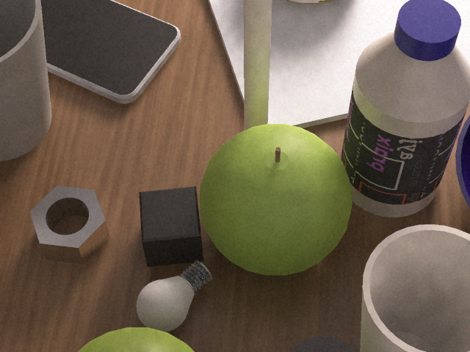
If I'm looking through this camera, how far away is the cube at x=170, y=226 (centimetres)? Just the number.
45.8
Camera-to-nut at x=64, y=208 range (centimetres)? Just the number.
49.1
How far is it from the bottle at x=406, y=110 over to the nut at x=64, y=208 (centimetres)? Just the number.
20.7
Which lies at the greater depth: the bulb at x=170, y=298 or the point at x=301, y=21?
point at x=301, y=21
